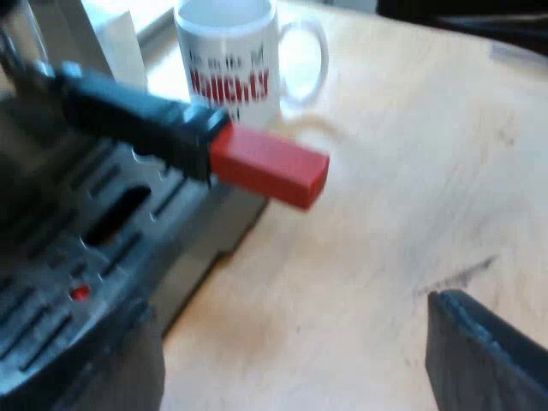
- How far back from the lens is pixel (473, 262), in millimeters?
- approx. 361 mm
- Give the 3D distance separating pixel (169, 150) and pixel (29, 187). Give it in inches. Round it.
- approx. 7 in
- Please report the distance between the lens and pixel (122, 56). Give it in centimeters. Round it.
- approx. 46 cm
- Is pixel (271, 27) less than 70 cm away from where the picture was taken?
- yep
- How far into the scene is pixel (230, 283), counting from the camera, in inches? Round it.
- approx. 14 in
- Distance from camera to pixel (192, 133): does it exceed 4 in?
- yep
